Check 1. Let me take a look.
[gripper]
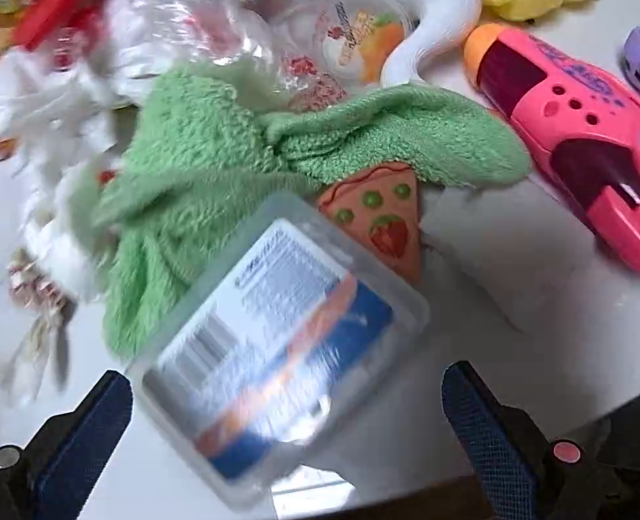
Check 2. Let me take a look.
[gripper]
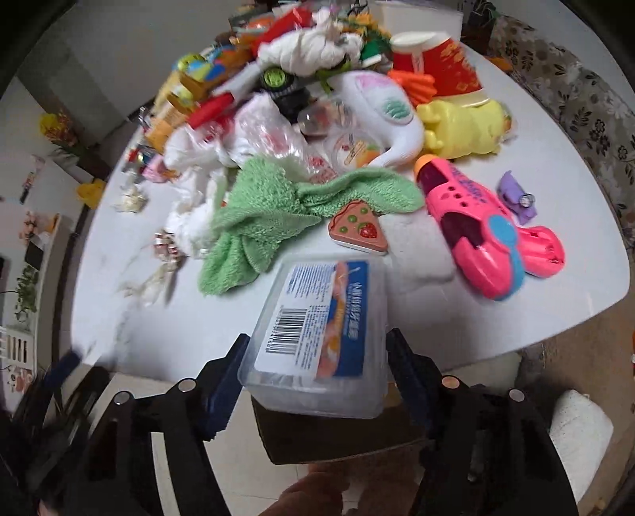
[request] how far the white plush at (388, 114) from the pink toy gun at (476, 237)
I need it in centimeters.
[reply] Approximately 10.9 centimetres.
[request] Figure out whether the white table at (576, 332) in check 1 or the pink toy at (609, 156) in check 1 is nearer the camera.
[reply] The pink toy.
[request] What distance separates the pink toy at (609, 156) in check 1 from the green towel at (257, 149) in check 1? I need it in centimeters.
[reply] Approximately 11.3 centimetres.
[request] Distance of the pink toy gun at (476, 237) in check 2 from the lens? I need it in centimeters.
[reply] Approximately 12.2 centimetres.
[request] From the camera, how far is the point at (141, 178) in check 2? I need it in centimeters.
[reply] Approximately 26.5 centimetres.
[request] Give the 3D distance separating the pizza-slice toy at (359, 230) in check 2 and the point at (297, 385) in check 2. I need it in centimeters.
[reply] Approximately 10.5 centimetres.
